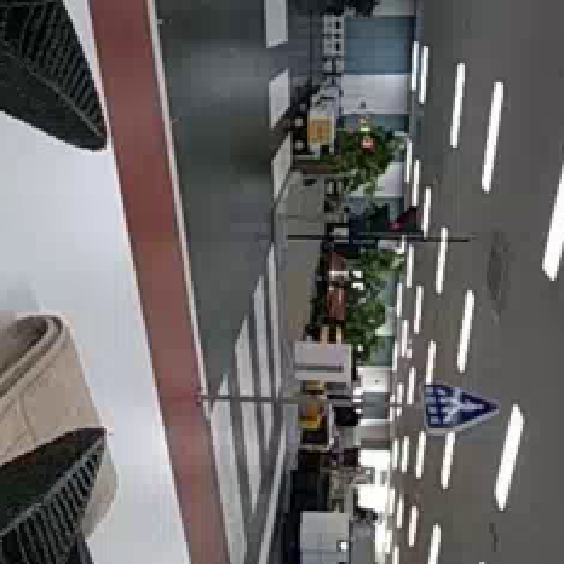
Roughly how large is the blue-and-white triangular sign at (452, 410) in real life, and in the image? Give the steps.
Actual size ≈ 45.9 cm
Edges: (424, 410), (497, 410)
Apparent size = 497 − 424 = 73 px
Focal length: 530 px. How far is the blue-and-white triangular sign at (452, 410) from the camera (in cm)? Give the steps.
Depth = focal length × actual size ÷ apparent size = 530 × 45.9 ÷ 73 = 333.2 cm
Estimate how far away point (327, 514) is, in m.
8.050
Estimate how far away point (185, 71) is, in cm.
333.3
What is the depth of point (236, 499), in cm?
477.7
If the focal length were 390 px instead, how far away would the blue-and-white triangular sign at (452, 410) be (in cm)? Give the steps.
Depth = focal length × actual size ÷ apparent size = 390 × 45.9 ÷ 73 = 245.2 cm
